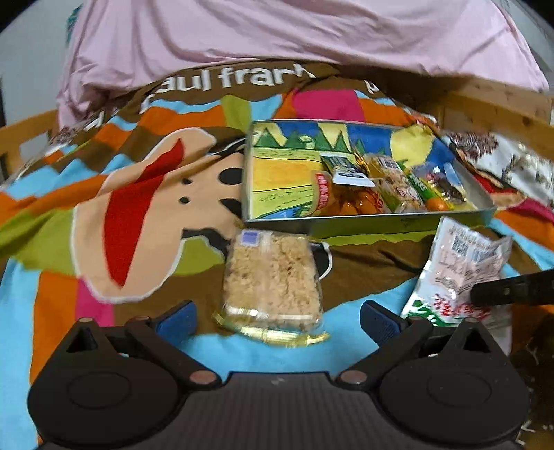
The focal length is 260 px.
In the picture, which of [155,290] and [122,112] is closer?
[155,290]

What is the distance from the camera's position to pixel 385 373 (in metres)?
0.06

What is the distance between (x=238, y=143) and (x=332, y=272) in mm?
265

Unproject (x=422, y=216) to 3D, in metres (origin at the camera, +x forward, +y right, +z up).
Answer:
(0.255, 0.161, 0.027)

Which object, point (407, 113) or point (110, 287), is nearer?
point (110, 287)

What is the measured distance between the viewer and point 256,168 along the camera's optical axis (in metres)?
0.36

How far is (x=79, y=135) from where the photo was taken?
1.220 feet

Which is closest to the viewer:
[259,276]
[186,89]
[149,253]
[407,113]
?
[259,276]

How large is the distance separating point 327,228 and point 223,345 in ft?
0.50

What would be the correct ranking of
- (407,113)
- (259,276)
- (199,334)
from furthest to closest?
1. (407,113)
2. (259,276)
3. (199,334)

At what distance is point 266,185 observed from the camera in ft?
1.09

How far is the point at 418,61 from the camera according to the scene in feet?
1.54

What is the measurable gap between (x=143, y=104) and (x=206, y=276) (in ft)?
1.39

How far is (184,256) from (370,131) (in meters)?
0.39

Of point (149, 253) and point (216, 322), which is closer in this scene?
point (216, 322)

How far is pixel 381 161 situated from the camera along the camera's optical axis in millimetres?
330

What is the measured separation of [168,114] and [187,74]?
0.540 feet

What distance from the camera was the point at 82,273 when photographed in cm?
16.9

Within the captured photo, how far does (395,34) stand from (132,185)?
2.200ft

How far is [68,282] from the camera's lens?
0.15 m

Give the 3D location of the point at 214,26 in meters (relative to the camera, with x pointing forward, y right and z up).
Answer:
(0.488, -0.173, 0.570)

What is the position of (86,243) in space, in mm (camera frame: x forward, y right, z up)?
(188, -177, -3)

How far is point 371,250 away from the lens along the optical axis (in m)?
0.23
